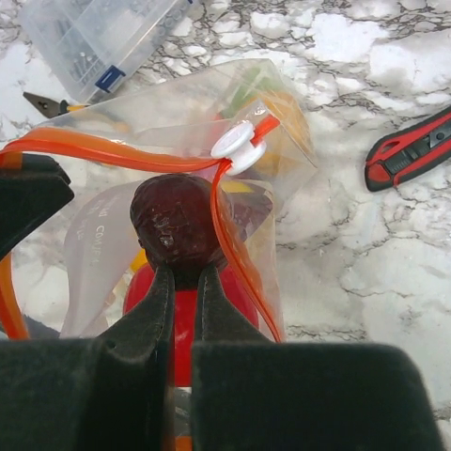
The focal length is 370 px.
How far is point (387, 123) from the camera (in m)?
0.305
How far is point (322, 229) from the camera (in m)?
0.324
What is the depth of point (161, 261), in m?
0.138
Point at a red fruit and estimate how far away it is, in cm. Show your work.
Position in the image: (170, 210)
Opposite edges: (139, 239), (212, 224)
Size in the image = sqrt((212 - 139)**2 + (239 - 224)**2) = 75 px
Physical size ~ 2.9 cm
Distance from the camera = focal length * physical size / size in the image = 370 * 2.9 / 75 = 14.3 cm
